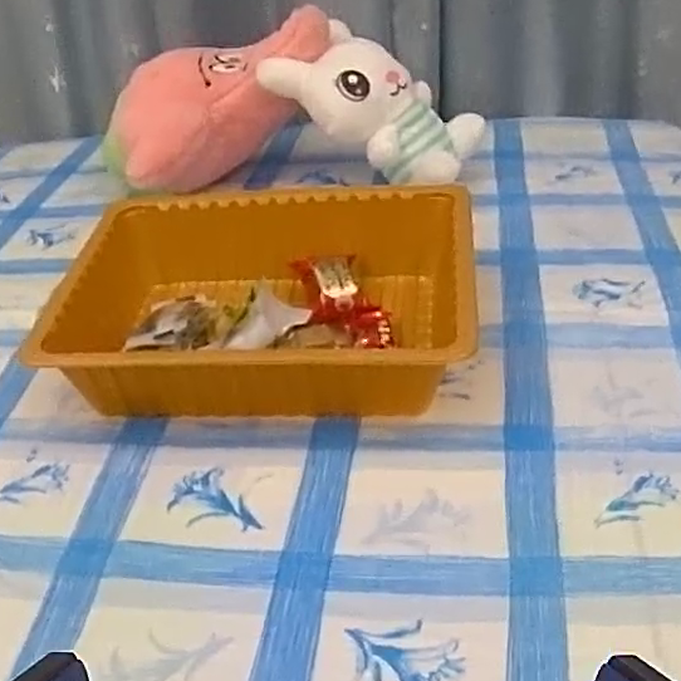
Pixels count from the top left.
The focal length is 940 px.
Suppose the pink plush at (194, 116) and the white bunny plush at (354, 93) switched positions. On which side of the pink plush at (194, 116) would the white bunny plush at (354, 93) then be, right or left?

left

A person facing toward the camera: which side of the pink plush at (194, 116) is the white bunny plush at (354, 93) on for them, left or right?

left

